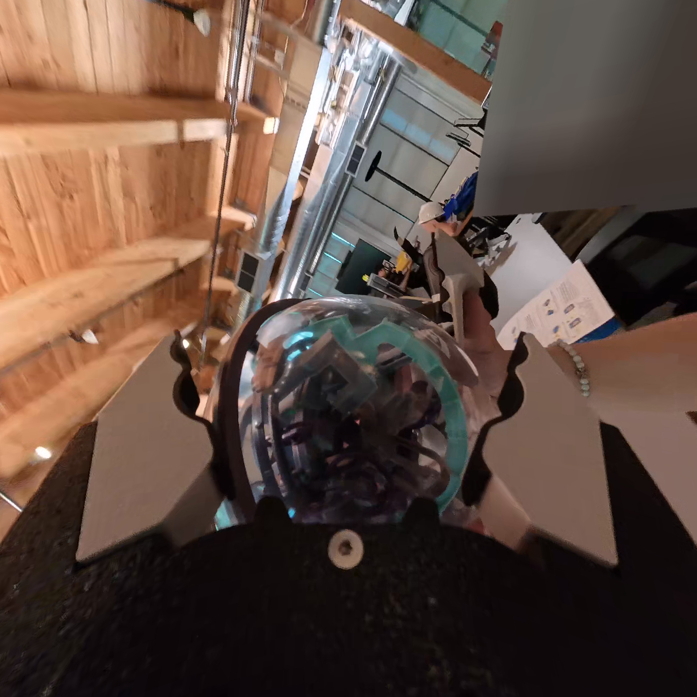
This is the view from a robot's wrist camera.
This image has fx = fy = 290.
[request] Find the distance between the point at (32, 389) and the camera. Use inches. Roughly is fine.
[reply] Approximately 108 in
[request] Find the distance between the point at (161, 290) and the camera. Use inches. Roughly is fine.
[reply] Approximately 147 in
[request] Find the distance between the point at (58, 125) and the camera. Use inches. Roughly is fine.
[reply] Approximately 61 in
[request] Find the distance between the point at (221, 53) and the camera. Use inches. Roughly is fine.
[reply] Approximately 108 in
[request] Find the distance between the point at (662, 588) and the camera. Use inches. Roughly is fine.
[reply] Approximately 2 in
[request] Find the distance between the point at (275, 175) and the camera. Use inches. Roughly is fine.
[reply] Approximately 135 in
